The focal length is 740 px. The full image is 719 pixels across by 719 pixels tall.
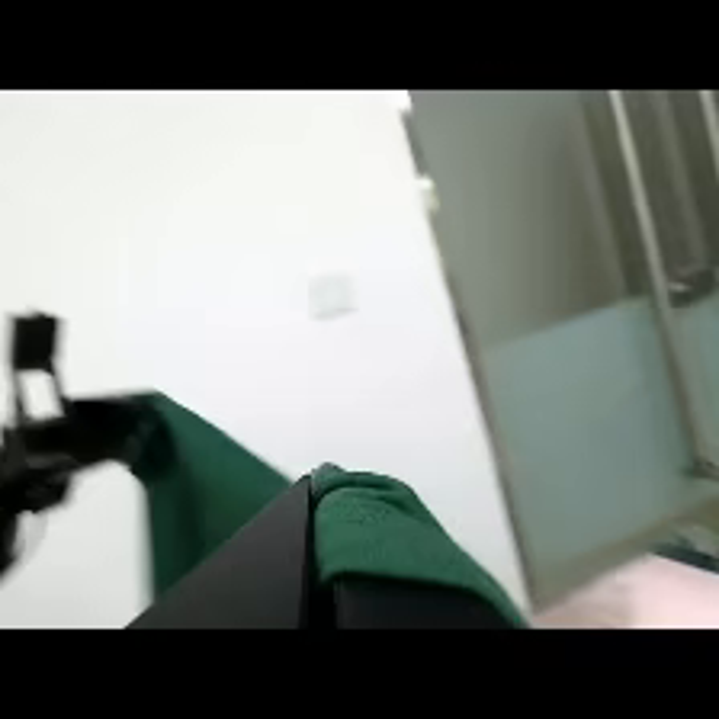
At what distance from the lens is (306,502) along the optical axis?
145mm

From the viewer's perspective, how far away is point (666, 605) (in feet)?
3.866

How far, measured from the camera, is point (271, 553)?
123mm

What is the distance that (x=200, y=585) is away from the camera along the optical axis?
0.365ft

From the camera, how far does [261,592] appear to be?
0.109 m

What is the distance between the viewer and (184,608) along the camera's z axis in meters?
0.104
